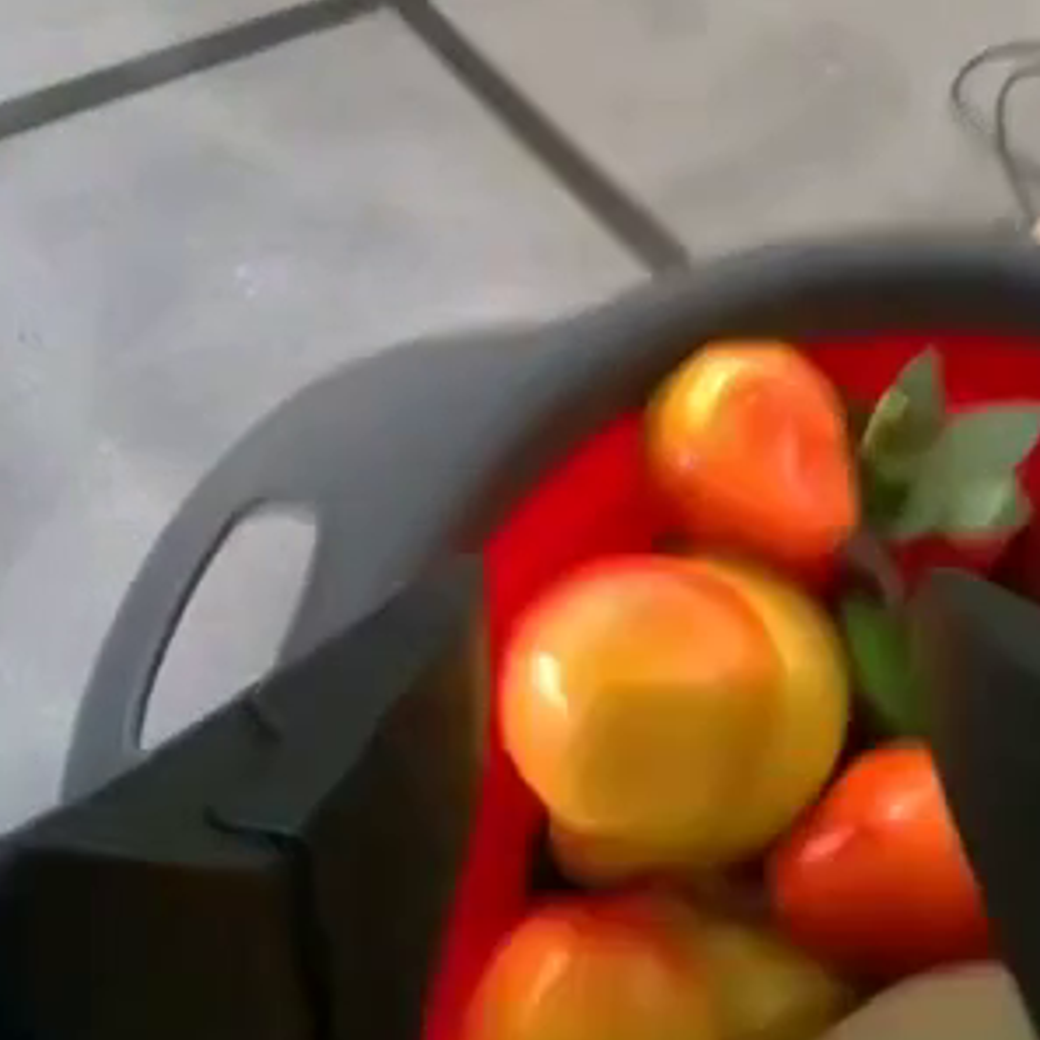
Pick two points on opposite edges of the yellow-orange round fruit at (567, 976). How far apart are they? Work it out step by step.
Actual size ≈ 2.6 cm
Edges: (484, 976), (702, 976)
Size in the image = 702 - 484 = 218 px
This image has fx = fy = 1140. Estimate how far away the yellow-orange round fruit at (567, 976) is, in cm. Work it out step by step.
Depth = focal length · actual size / size in the image = 1140 · 2.6 / 218 = 13.6 cm
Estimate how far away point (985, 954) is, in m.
0.138
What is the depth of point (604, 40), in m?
1.885
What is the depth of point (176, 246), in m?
1.498
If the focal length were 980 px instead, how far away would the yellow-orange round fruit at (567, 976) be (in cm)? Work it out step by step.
Depth = focal length · actual size / size in the image = 980 · 2.6 / 218 = 11.7 cm
